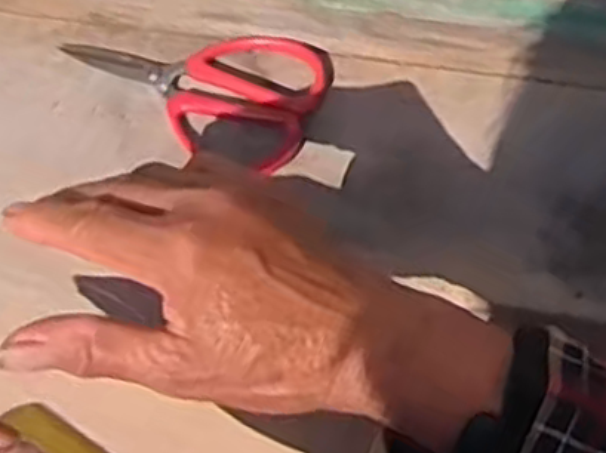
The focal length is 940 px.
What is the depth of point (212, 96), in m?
0.49
